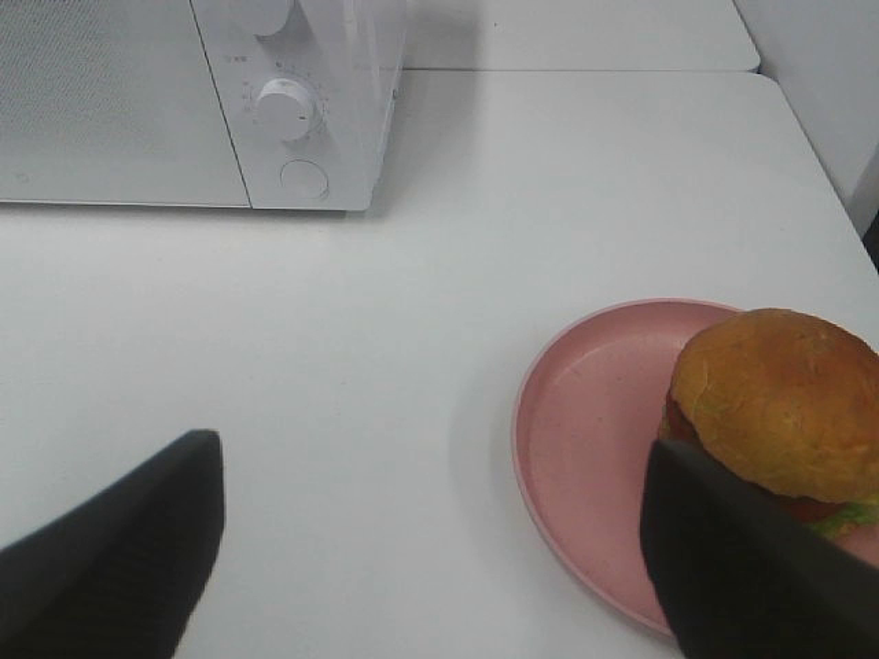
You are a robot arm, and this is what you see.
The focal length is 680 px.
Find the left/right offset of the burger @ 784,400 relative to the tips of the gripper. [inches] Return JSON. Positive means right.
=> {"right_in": 5.6}
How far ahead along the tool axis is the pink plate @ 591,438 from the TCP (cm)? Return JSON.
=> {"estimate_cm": 23.3}
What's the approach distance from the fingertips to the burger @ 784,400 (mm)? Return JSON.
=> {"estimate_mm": 143}
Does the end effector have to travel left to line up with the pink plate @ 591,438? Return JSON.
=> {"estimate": false}
